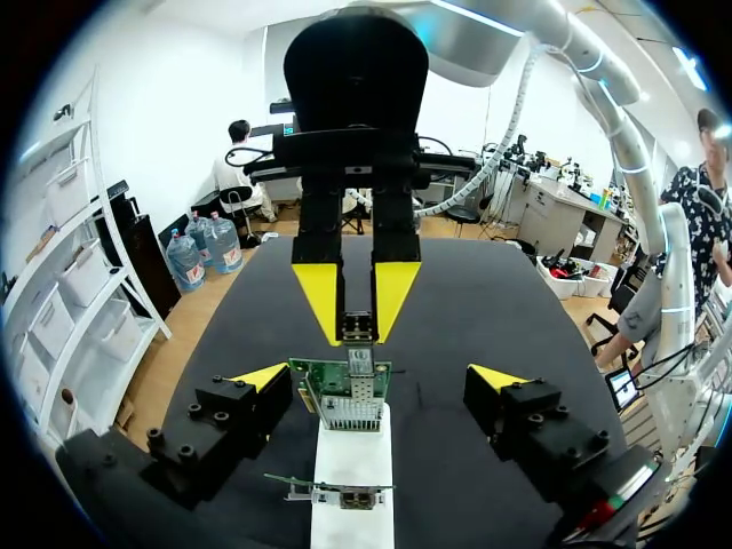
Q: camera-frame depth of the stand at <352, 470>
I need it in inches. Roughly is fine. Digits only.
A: 7
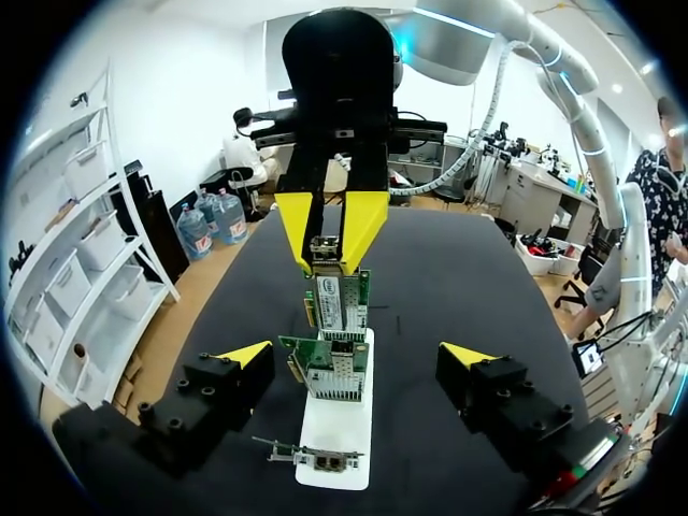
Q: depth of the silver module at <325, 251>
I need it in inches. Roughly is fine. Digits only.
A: 5
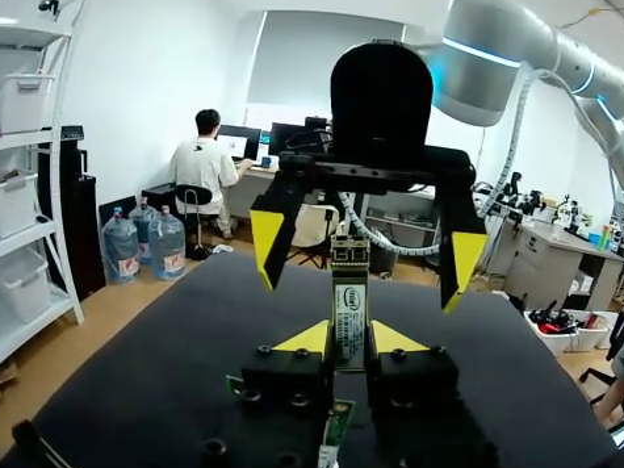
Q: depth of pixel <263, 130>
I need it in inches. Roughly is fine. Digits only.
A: 112
